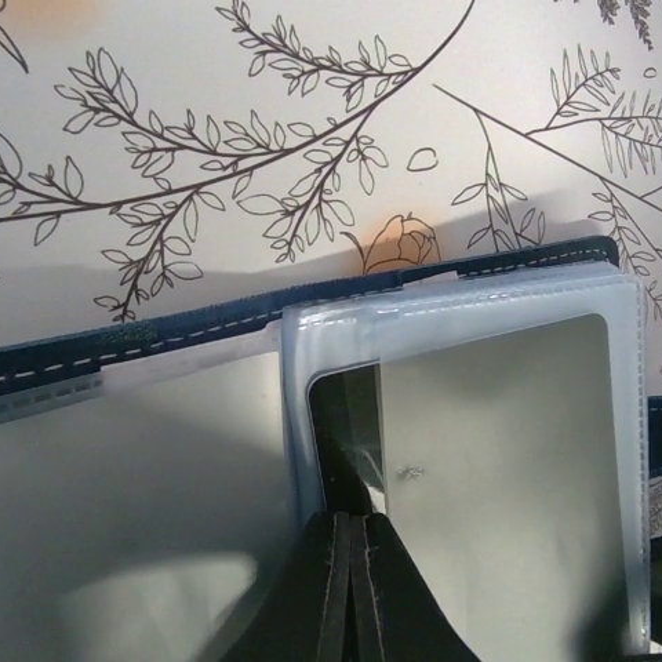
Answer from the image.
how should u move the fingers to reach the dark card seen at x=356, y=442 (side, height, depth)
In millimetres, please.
Approximately 1 millimeter to the right, 16 millimeters up and 5 millimeters forward.

